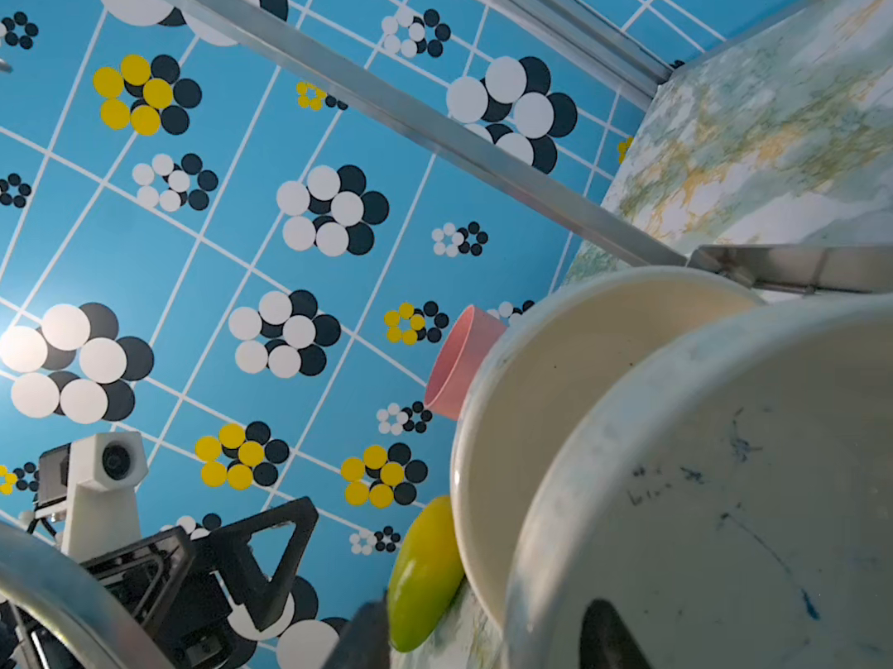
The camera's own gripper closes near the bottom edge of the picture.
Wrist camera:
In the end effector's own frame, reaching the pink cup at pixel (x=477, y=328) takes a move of 0.5 cm right, 9.0 cm down and 27.8 cm forward.
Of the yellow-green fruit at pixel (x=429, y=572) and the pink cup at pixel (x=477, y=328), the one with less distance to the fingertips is the pink cup.
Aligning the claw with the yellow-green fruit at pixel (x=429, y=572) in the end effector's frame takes 3.3 cm left and 29.0 cm down.
